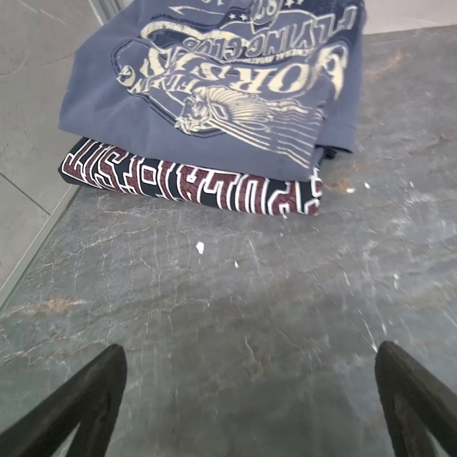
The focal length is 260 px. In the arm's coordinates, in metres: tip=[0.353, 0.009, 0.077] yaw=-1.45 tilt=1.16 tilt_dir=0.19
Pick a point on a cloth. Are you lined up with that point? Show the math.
Cloth: pixel (222, 84)
Going straight down, the gripper lands at: (268, 396)
Gap right in the image ≈ -0.019 m
Gap up in the image ≈ 0.200 m
Image right, in the arm's axes = (cos(yaw), sin(yaw)) = (cos(-1.45), sin(-1.45)) = (0.121, -0.993)
Image up, in the arm's axes = (-sin(yaw), cos(yaw)) = (0.993, 0.121)
Move = gap right × image right + gap up × image up = -0.019 × (0.121, -0.993) + 0.200 × (0.993, 0.121) = (0.196, 0.043) m
Target = tip + move = (0.353, 0.009) + (0.196, 0.043) = (0.549, 0.052) m
Length of the move = √(0.196² + 0.043²) = 0.201 m
Lined up (within 0.02 m)? 0.201 ≥ 0.02, so no
